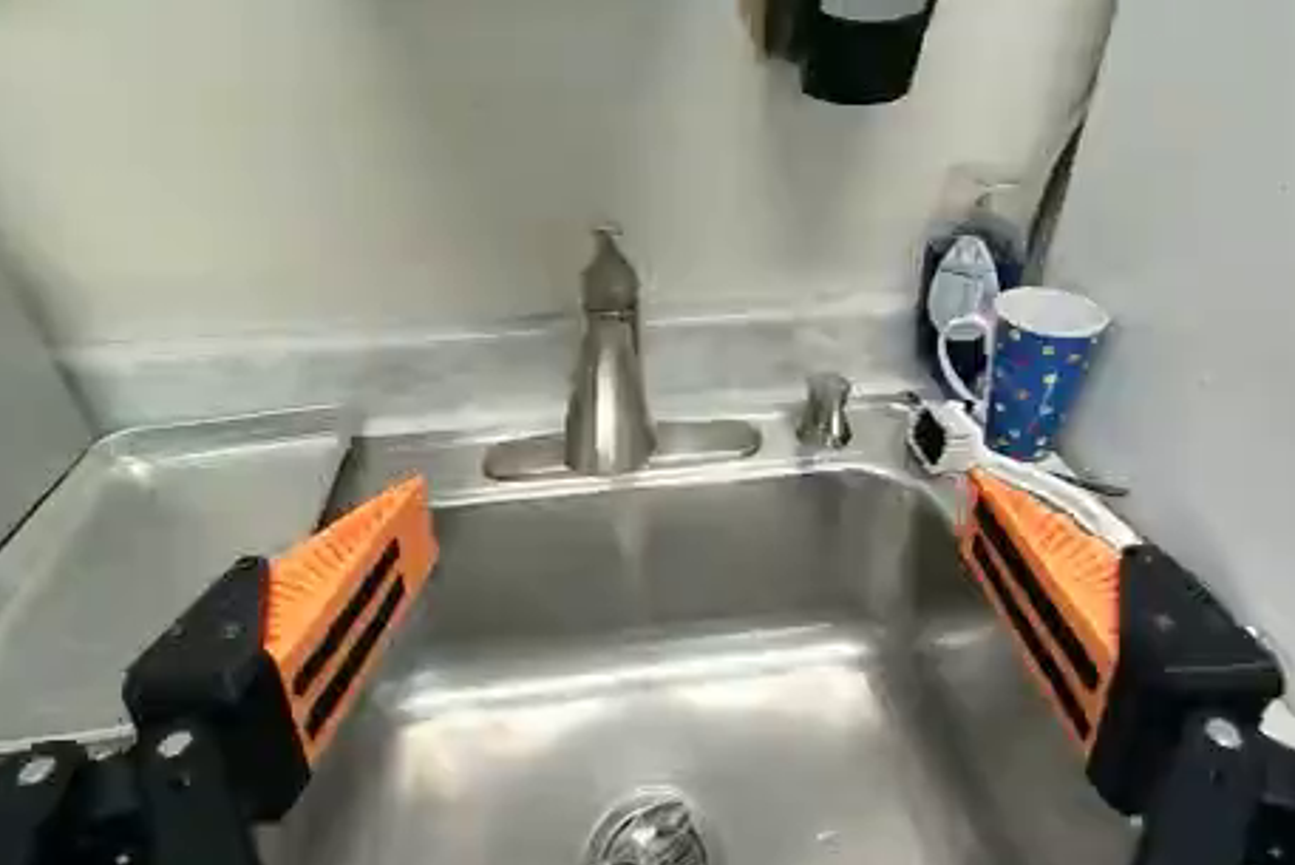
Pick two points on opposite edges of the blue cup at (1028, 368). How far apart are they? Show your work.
Real size ≈ 7.6 cm
Edges: (993, 353), (1078, 391)
Apparent size = √((1078 - 993)² + (391 - 353)²) = 93 px
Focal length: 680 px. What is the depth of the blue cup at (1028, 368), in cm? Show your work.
Distance = focal length × real size / apparent size = 680 × 7.6 / 93 = 55.6 cm
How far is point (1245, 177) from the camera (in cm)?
43.8
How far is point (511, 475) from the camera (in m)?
0.617
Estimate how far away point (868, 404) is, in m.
0.706
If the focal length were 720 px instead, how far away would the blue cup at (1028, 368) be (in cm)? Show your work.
Distance = focal length × real size / apparent size = 720 × 7.6 / 93 = 58.8 cm
